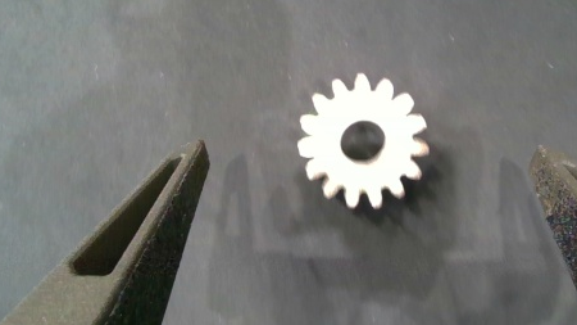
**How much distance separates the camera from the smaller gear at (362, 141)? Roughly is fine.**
about 148 mm

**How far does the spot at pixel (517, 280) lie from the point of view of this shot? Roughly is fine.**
about 152 mm

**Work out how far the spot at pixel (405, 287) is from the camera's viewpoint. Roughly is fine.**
about 158 mm

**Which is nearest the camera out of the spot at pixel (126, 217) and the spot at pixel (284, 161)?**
the spot at pixel (126, 217)

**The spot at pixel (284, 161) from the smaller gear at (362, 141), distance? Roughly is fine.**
about 34 mm

